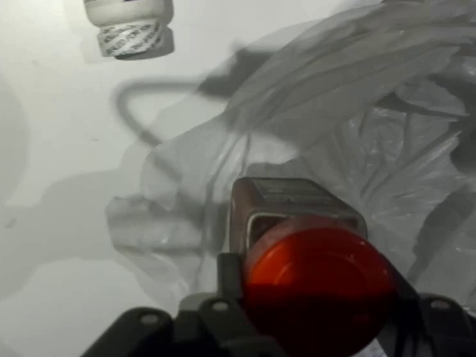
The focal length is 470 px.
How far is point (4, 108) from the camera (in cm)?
32.3
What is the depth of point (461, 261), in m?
0.279
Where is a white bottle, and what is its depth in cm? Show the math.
Position in the image: (123, 7)
Endpoints: (90, 21), (162, 21)
Apparent size = 162 - 90 = 72 px
Actual size ≈ 4.2 cm
Distance = focal length · actual size / apparent size = 470 · 4.2 / 72 = 27.4 cm
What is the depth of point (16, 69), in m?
0.313
